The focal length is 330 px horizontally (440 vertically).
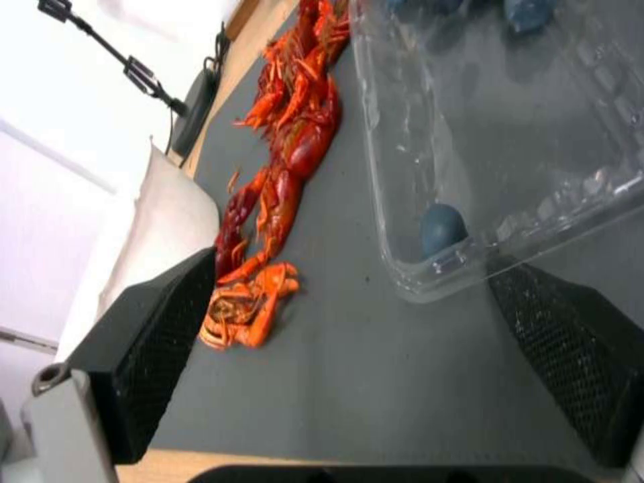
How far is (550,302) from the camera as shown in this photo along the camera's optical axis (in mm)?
86

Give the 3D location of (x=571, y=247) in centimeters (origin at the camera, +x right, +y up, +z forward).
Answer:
(8.8, -0.2, 11.4)

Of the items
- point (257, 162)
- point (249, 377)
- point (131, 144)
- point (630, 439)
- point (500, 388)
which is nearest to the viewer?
point (630, 439)

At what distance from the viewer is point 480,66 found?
0.167m

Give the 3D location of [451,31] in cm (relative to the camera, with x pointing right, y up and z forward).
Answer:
(7.6, 9.3, 19.1)

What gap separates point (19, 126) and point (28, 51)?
31.8 centimetres

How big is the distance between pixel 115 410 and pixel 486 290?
12.7cm

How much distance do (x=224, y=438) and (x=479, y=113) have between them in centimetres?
23.2

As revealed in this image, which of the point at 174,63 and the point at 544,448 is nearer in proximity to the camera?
the point at 544,448

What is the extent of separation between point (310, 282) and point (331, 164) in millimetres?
70

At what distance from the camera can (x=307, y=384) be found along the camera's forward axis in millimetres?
192

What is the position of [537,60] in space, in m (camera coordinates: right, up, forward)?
(0.097, 0.061, 0.145)

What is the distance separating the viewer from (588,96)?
124 millimetres

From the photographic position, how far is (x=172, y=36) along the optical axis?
0.680 meters

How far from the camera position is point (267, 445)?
202 mm

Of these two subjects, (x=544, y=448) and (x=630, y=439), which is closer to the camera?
(x=630, y=439)

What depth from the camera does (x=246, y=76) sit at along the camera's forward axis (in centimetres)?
48.2

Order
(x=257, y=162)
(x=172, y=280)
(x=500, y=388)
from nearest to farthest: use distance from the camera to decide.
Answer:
(x=172, y=280), (x=500, y=388), (x=257, y=162)

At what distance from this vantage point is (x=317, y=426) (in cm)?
17.7

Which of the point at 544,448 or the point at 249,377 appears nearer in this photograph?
the point at 544,448

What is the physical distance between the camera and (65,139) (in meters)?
0.931

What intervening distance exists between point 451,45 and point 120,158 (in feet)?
3.344

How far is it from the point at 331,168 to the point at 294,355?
0.104m
